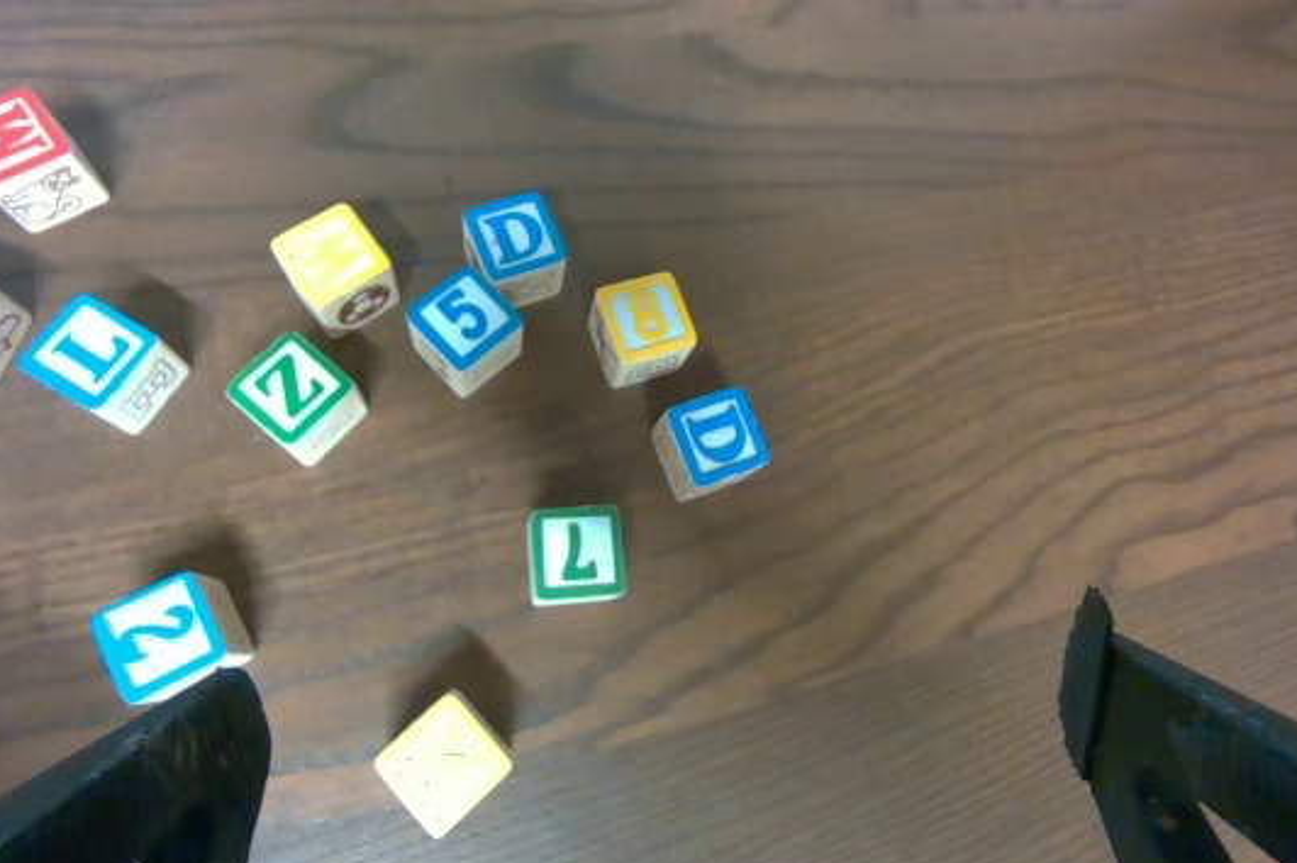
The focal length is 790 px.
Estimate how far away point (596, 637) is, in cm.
28.7
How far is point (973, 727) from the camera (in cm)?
30.6
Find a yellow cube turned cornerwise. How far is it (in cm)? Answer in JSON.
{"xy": [442, 766], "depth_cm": 23.9}
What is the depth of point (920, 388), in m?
0.34
